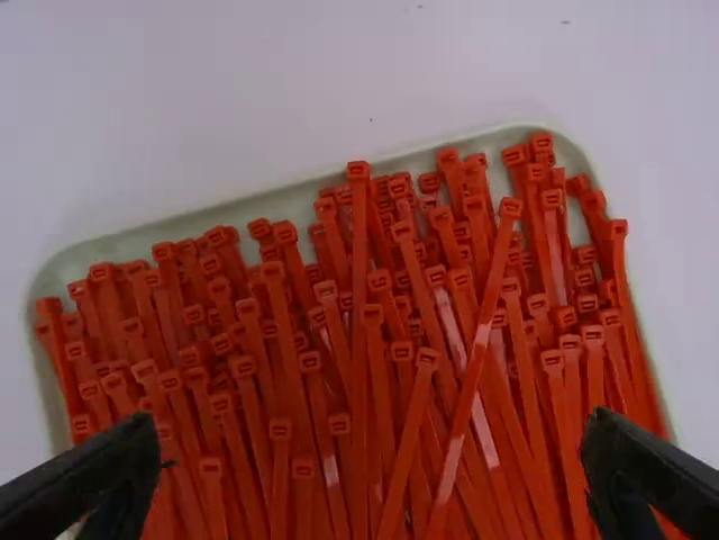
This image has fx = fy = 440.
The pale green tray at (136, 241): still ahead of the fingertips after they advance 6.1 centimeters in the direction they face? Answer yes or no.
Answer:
yes
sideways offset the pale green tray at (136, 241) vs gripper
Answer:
10.6 centimeters left
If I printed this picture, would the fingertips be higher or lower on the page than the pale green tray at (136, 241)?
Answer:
lower
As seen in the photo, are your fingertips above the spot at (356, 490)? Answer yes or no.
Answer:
yes
